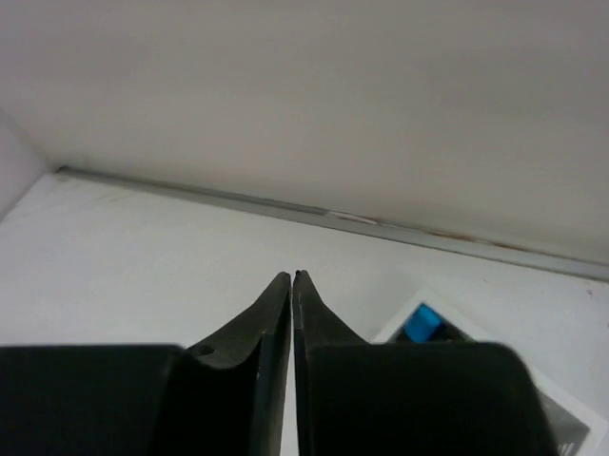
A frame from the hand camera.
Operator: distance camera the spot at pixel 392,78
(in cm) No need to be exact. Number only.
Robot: 40
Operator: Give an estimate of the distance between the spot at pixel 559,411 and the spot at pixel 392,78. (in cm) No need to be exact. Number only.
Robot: 35
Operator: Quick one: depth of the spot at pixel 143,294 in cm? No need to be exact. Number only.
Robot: 58
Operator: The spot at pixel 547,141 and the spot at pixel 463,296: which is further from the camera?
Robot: spot at pixel 463,296
